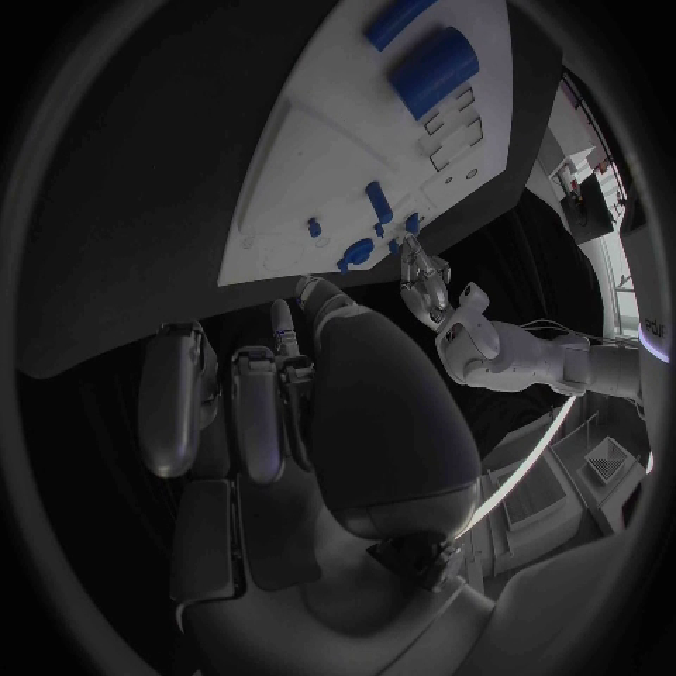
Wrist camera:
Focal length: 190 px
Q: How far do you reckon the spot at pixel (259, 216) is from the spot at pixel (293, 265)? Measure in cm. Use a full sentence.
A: The segment joining the spot at pixel (259, 216) and the spot at pixel (293, 265) has a length of 14.5 centimeters.
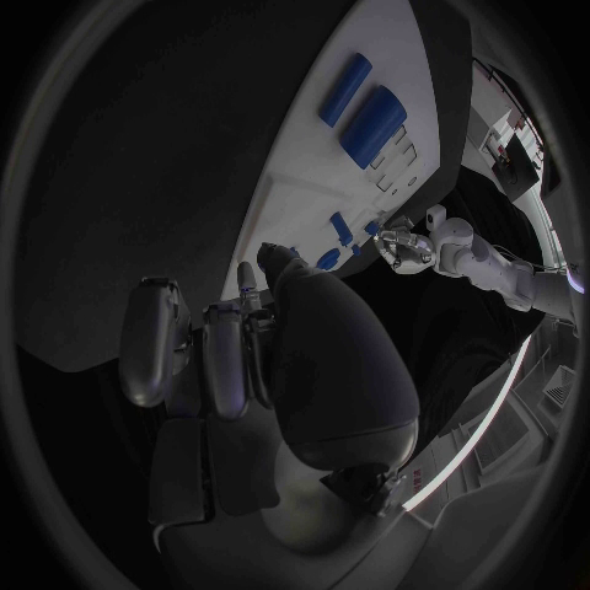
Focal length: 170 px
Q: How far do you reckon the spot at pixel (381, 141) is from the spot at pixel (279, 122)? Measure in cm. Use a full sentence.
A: The segment joining the spot at pixel (381, 141) and the spot at pixel (279, 122) has a length of 8.8 centimeters.
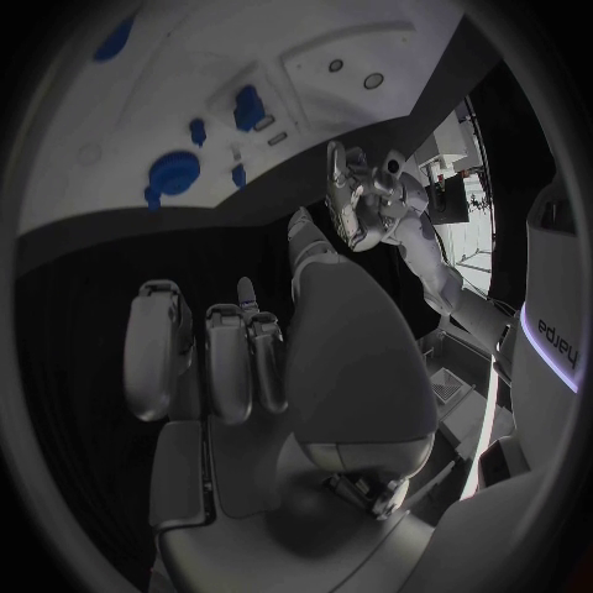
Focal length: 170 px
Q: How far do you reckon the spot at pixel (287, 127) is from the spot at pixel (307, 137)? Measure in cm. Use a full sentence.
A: The segment joining the spot at pixel (287, 127) and the spot at pixel (307, 137) has a length of 4.8 centimeters.
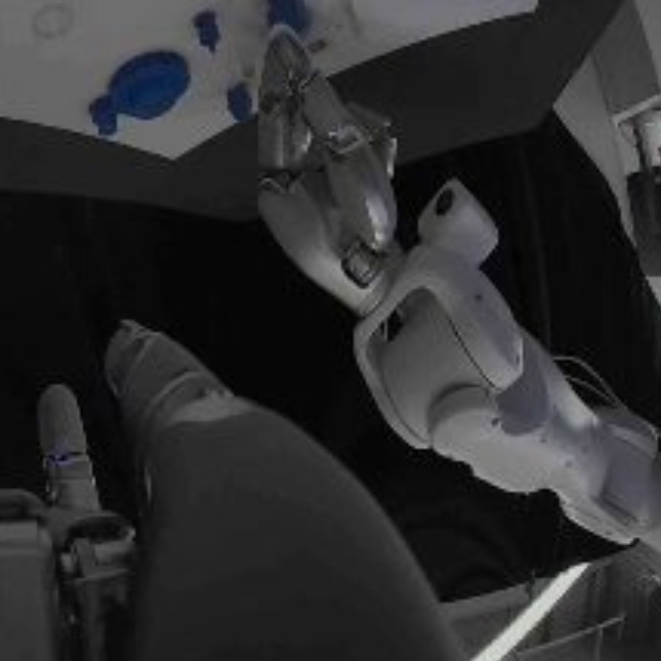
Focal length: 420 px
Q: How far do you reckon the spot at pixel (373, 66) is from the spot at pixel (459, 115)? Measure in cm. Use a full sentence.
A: The segment joining the spot at pixel (373, 66) and the spot at pixel (459, 115) has a length of 26.0 centimeters.
